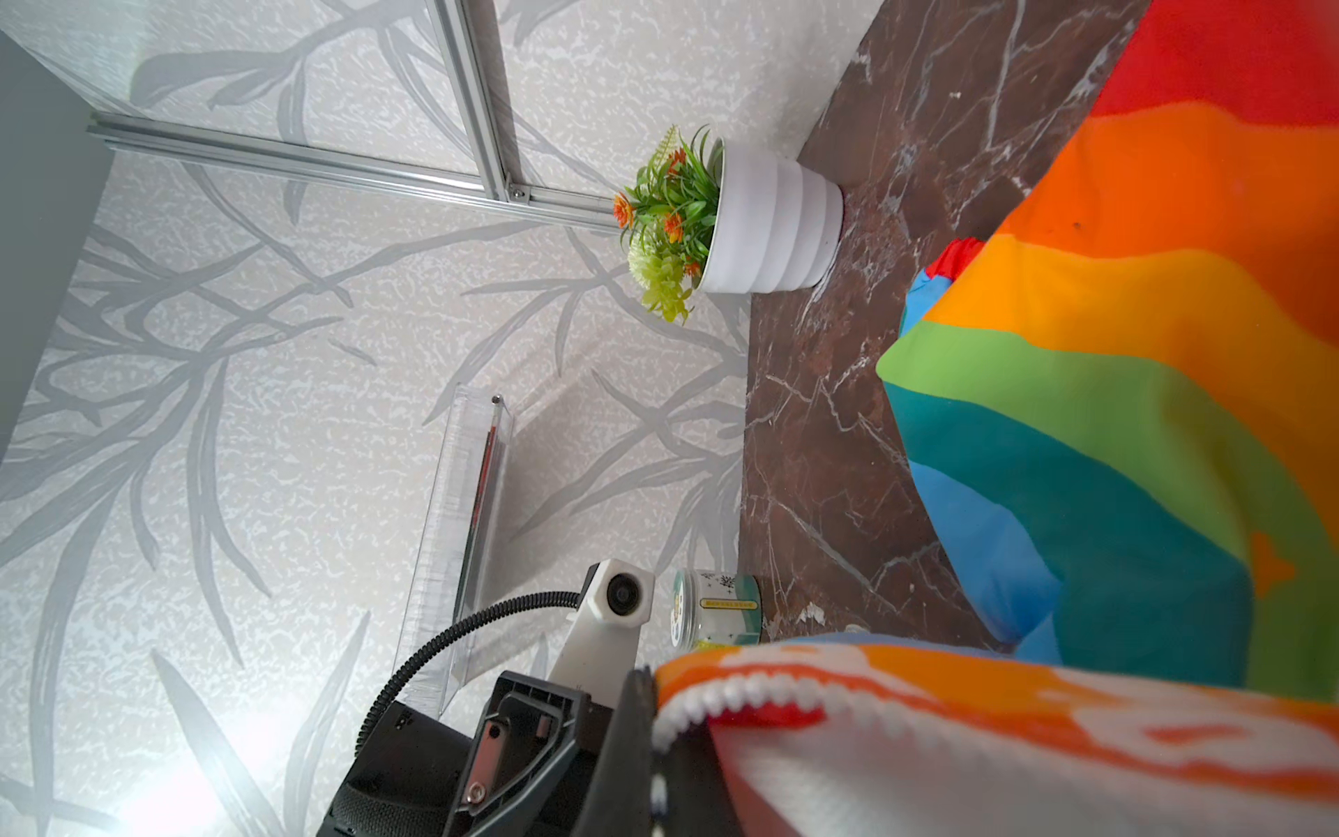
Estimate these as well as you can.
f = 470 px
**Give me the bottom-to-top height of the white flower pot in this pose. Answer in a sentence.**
Its top is 0.106 m up.

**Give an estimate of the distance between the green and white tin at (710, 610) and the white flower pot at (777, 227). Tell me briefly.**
~0.360 m

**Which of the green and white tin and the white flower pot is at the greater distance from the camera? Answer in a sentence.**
The farther one is the green and white tin.

